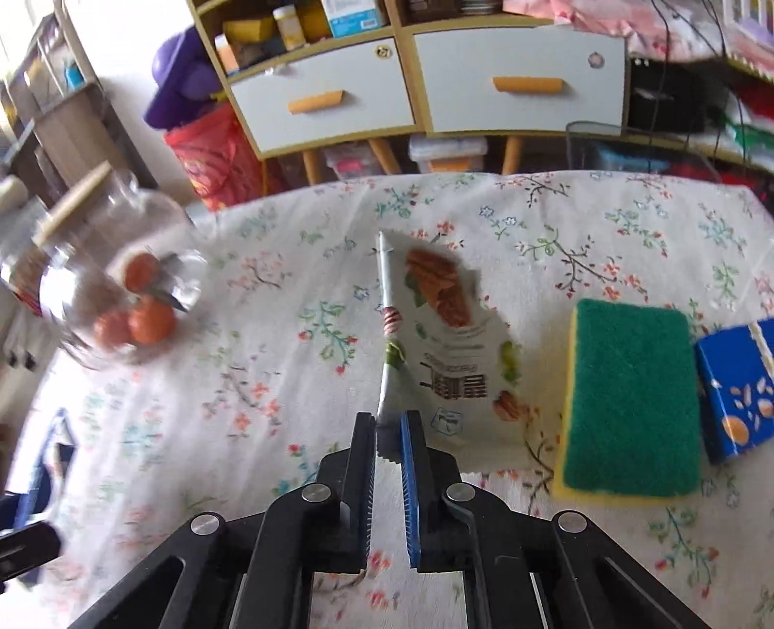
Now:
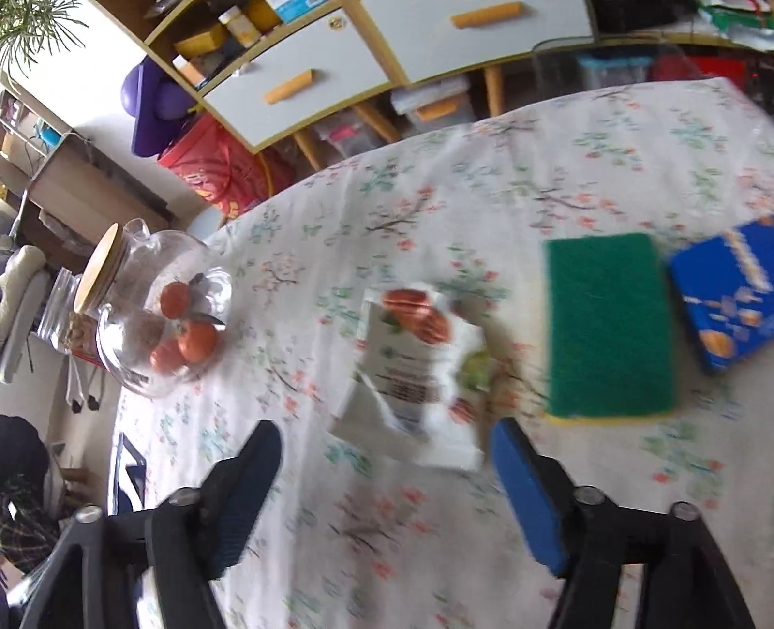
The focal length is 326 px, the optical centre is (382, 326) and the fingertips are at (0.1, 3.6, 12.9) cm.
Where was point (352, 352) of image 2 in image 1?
[328, 377]
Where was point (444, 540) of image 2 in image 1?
[400, 614]
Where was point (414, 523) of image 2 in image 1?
[367, 590]
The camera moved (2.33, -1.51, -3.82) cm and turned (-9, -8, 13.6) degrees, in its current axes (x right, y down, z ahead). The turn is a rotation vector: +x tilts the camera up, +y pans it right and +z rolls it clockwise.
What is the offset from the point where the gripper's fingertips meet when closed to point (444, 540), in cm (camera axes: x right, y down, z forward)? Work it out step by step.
Match in image 1: (400, 614)
Lens distortion: too large to triangulate
Depth: about 15.7 cm
Right of the camera: about 3.6 cm
Down from the camera: about 12.4 cm
From the fingertips = (right, down, depth) - fingertips = (3.6, 12.4, 15.7) - (0.1, 3.6, 12.9) = (3.5, 8.8, 2.8) cm
Would closing now pinch that exact spot? no
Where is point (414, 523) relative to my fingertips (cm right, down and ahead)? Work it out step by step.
Match in image 1: (367, 590)
Lens distortion: too large to triangulate
Depth: about 17.0 cm
Right of the camera: about 1.9 cm
Down from the camera: about 11.9 cm
From the fingertips = (right, down, depth) - fingertips = (1.9, 11.9, 17.0) - (0.1, 3.6, 12.9) = (1.8, 8.3, 4.1) cm
Would closing now pinch that exact spot? no
